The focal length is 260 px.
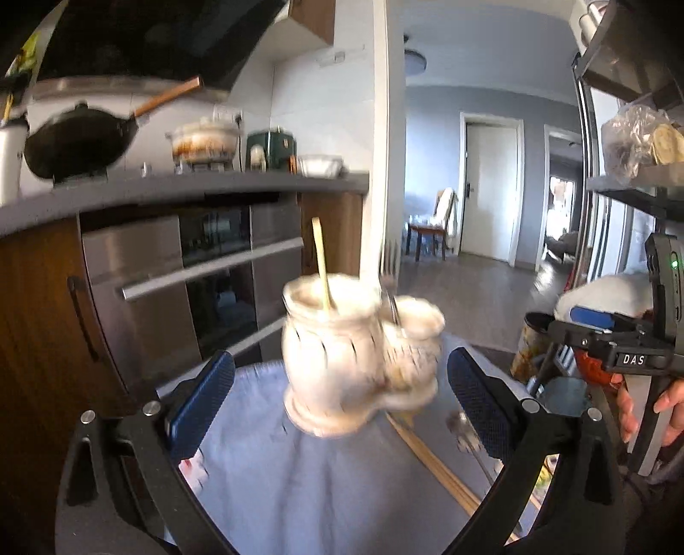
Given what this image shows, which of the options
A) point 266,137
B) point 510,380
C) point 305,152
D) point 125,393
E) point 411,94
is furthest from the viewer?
point 411,94

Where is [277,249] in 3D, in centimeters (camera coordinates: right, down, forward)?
(-15.3, -7.8, 64.6)

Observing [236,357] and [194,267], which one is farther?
[236,357]

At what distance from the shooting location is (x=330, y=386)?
0.211 m

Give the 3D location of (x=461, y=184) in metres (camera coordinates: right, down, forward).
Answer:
(1.665, -1.297, 3.121)

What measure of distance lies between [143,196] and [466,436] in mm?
568

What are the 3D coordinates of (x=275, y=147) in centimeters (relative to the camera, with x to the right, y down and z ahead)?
(-28.8, -59.9, 106.4)

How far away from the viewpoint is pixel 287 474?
0.192 meters

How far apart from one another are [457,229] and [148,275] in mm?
3571

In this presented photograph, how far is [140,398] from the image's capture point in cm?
38.2

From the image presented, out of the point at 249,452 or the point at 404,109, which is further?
the point at 404,109

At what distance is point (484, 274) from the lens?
8.665ft

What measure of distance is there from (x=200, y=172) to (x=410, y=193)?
3.500 metres

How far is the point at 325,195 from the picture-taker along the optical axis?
85.9cm

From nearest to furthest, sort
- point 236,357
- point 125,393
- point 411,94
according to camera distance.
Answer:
1. point 125,393
2. point 236,357
3. point 411,94

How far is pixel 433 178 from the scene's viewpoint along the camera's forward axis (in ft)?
10.806

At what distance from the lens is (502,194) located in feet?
9.892

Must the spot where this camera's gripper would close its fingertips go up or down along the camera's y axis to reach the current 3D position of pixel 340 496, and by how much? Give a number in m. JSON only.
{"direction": "down", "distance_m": 0.157}

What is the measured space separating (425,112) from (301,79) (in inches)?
108.86

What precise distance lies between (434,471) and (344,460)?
0.297 feet

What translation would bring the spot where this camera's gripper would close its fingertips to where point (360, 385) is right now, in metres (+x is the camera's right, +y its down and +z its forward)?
(0.019, 0.058, 0.087)

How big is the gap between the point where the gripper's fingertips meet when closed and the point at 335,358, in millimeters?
79

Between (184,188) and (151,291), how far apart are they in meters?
0.192

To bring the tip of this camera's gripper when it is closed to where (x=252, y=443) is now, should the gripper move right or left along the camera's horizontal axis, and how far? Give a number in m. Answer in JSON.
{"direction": "left", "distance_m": 0.088}

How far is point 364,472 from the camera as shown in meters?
0.202

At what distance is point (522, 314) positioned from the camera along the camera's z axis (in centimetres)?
167.7
